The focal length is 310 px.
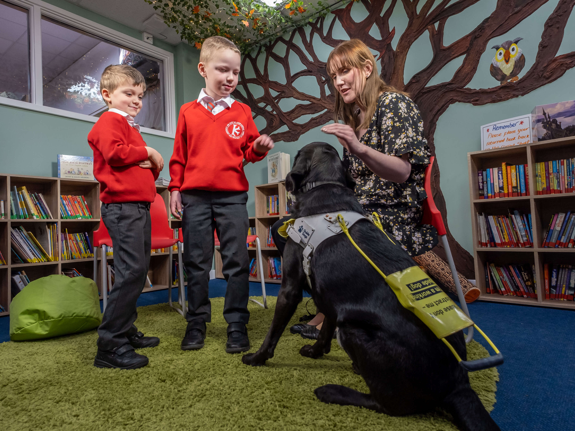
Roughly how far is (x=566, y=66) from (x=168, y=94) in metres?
4.41

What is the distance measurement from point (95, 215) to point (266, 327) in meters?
2.49

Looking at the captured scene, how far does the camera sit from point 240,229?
5.43 feet

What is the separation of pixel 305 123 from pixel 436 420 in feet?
11.7

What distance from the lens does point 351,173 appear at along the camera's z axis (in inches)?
62.6

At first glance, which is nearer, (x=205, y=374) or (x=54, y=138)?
(x=205, y=374)

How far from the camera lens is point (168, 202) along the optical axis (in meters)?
3.94

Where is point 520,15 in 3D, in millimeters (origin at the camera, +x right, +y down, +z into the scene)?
(1993, -1715, 2725)

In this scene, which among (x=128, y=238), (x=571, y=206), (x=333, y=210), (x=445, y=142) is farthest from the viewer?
(x=445, y=142)

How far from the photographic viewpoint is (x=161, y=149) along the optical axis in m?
4.25

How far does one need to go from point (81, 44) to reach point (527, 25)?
463 cm

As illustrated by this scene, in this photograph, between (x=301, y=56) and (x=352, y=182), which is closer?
(x=352, y=182)

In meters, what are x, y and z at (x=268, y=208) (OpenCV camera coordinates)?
(-0.25, -0.09, 4.11)

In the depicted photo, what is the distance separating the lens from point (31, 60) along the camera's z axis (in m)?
3.22

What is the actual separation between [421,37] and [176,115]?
3319 millimetres

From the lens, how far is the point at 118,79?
1.54m

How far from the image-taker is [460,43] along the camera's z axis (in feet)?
9.83

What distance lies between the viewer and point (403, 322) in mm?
835

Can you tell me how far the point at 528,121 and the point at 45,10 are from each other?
4.78 meters

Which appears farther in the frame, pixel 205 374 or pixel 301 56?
pixel 301 56

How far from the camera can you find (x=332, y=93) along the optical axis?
377cm

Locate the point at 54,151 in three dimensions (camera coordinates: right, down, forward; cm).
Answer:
(-245, -67, 327)

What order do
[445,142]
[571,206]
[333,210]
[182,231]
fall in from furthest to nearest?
[445,142] > [571,206] > [182,231] > [333,210]
